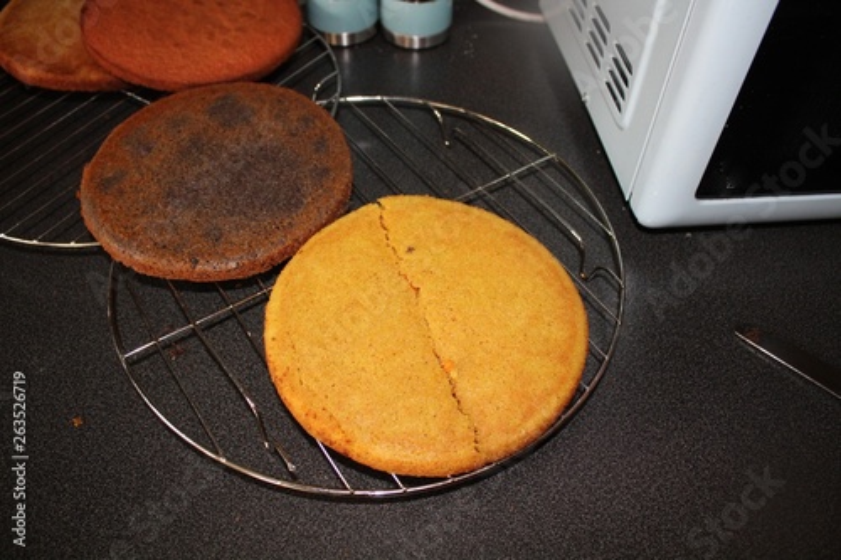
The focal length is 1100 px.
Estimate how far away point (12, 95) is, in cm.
86.6
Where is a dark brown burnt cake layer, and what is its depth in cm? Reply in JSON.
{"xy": [216, 180], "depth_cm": 74.7}
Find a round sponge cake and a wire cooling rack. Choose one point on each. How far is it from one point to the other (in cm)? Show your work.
Round sponge cake: pixel (426, 337), depth ≈ 67.9 cm
Wire cooling rack: pixel (224, 320), depth ≈ 74.2 cm
Difference in the image plane ≈ 13.6 cm
Depth difference = 74.2 - 67.9 = 6.3 cm
Straight-line distance = √(difference in the image plane² + depth difference²) = √(13.6² + 6.3²) = 15.0 cm
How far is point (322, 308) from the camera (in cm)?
69.0
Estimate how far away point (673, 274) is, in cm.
77.9
